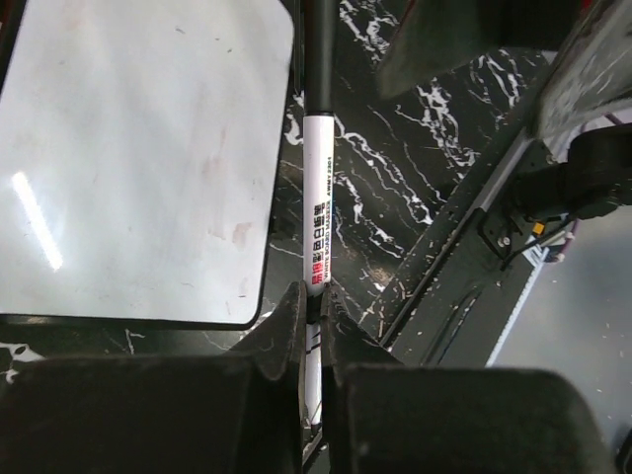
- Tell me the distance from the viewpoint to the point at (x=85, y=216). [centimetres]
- 19.5 cm
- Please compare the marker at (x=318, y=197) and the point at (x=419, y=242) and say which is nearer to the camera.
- The marker at (x=318, y=197)
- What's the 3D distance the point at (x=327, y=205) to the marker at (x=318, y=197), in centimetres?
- 0.4 cm
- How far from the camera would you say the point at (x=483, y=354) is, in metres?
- 0.452 m
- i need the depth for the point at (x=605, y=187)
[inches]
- 15.6 in
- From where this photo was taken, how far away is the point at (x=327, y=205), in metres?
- 0.138 m
